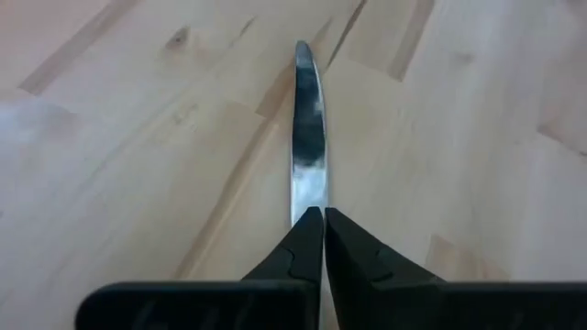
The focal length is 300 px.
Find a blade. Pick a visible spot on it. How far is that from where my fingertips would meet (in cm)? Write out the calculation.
Where the fingertips would meet: pixel (323, 219), depth: about 11.0 cm
Blade: pixel (308, 137), depth: about 15.6 cm
Forward = object depth - fingertip depth = 15.6 - 11.0 = 4.6 cm
Right of the fingertips: about -0.4 cm
Down from the fingertips: about -3.5 cm
Distance = sqrt(forward^2 + right^2 + down^2) = sqrt(4.6^2 + (-0.4)^2 + (-3.5)^2) = 5.8 cm
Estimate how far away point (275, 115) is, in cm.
16.0
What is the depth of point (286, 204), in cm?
14.4
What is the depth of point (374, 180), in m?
0.155
